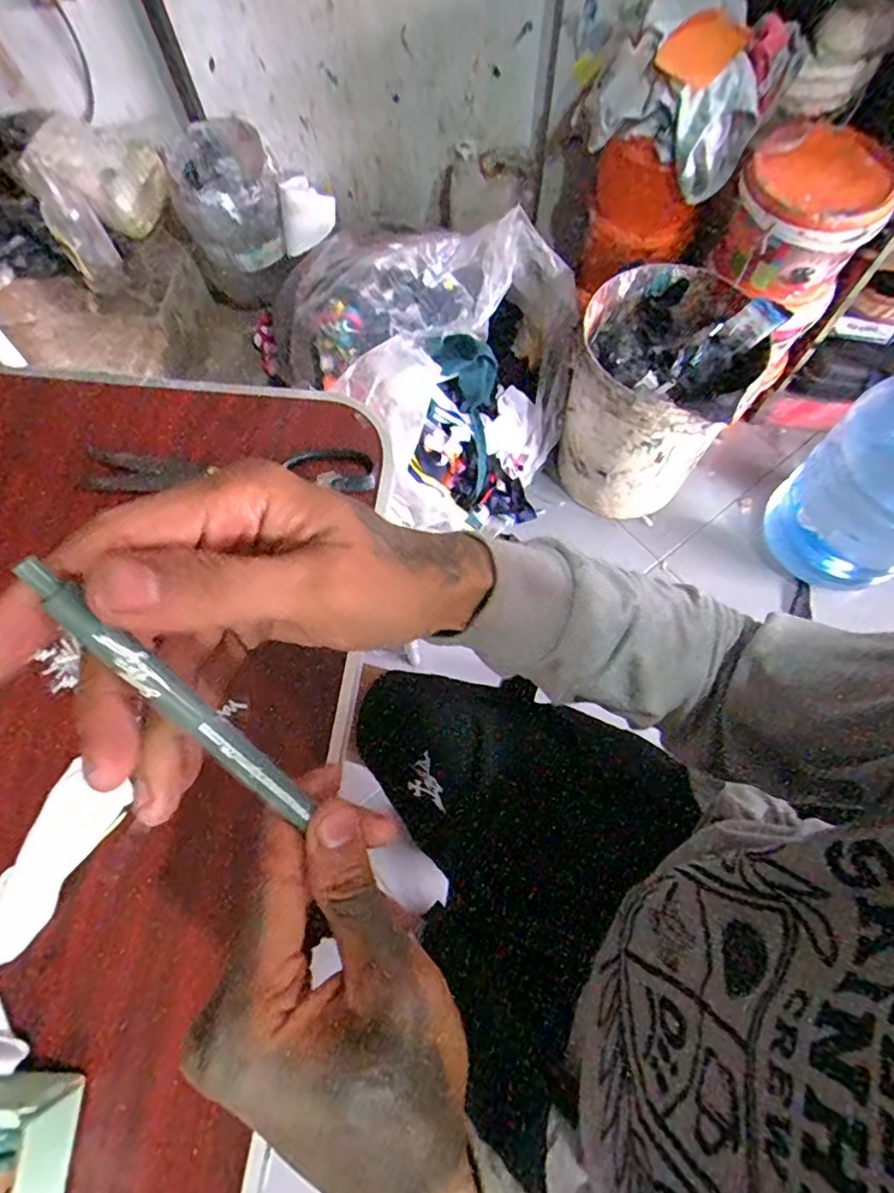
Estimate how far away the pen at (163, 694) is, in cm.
18.0
